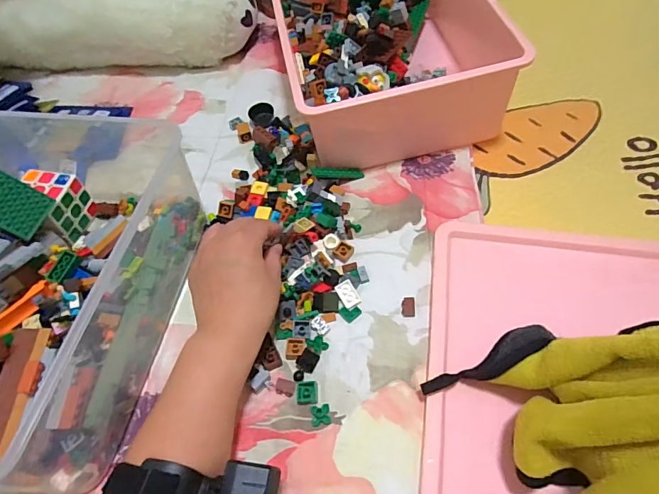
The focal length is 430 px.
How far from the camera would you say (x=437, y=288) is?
397 millimetres

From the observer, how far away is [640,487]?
230 millimetres

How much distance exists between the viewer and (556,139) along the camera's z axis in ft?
1.626

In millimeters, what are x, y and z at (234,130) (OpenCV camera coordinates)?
(-124, -152, 559)

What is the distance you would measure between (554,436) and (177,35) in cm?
62.2

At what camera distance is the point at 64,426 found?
0.335 m

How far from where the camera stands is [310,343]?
38.1 cm

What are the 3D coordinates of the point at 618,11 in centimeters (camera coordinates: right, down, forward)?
(40.8, -33.4, 60.4)

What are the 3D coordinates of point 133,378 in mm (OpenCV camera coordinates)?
(-169, 114, 369)

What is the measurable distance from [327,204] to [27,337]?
0.301 meters

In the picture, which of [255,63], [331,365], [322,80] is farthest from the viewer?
[255,63]

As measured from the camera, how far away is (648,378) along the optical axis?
24.9cm

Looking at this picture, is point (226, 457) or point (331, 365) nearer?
point (226, 457)

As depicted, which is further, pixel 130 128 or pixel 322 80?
pixel 130 128

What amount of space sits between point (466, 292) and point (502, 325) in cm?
4.2

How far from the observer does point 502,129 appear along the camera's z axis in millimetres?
513

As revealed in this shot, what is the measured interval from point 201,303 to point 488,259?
0.888 feet

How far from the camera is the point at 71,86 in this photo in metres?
0.630

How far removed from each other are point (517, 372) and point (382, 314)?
12.4cm

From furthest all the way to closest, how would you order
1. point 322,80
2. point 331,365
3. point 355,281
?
point 322,80 > point 355,281 > point 331,365

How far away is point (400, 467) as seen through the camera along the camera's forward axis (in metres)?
0.324

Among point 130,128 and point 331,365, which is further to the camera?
point 130,128

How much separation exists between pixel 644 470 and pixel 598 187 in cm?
30.9
